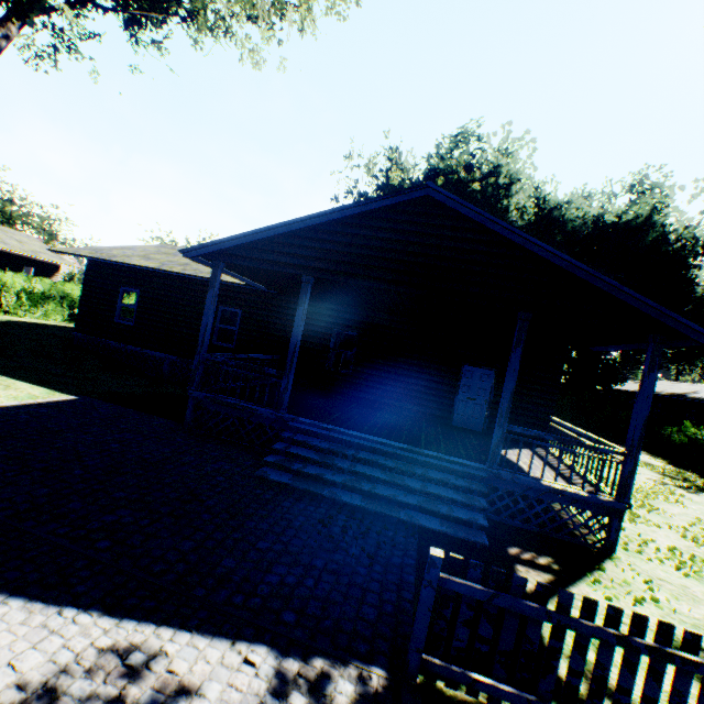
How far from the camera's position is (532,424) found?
12.0 metres

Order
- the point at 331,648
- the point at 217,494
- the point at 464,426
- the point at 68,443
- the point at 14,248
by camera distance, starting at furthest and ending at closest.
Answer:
the point at 14,248
the point at 464,426
the point at 68,443
the point at 217,494
the point at 331,648

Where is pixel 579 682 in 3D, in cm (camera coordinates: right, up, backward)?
(200, -291, -310)

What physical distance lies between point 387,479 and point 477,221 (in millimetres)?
5559

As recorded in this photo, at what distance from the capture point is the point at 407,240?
316 inches

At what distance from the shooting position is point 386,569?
5.07 m

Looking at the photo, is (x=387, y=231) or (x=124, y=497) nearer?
(x=124, y=497)

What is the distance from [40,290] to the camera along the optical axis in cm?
1992

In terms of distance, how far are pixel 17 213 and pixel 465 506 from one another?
61.0m

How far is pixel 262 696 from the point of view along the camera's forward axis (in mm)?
2945

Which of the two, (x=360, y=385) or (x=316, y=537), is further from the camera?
(x=360, y=385)

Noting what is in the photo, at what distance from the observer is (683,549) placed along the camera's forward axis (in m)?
8.09

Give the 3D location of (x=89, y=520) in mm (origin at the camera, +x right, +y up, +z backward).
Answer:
(-3566, -2295, -4785)

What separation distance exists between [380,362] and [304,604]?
31.3 feet

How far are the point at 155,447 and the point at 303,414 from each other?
11.4 feet

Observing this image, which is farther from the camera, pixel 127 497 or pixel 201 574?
pixel 127 497

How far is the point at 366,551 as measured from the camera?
17.7 ft

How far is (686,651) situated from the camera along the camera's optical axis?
2.94 m

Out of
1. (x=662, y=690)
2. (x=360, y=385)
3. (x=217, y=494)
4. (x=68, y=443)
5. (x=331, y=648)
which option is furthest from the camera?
(x=360, y=385)

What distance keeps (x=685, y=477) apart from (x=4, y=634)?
932 inches

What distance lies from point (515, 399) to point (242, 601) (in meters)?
10.7

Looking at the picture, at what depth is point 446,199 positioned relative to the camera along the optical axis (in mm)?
7375

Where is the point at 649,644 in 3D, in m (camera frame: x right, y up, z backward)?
(2.51, -2.46, -2.96)
